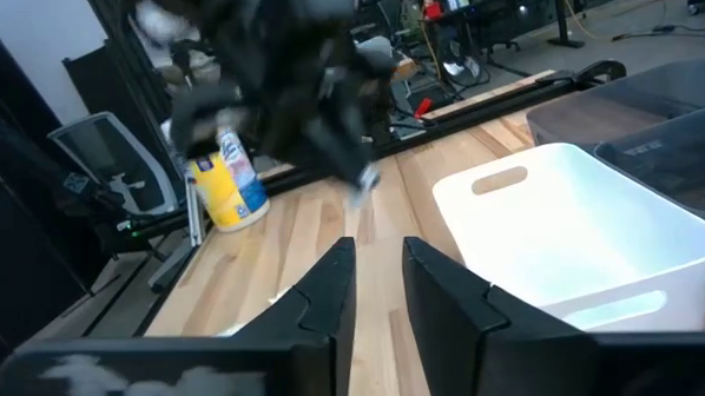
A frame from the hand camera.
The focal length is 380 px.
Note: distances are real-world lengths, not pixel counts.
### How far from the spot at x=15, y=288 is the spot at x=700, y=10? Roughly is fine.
5.8m

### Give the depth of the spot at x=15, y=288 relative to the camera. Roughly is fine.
2.3m

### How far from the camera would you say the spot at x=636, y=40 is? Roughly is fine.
3.4m

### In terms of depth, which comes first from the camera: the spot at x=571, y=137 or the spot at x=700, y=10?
the spot at x=571, y=137

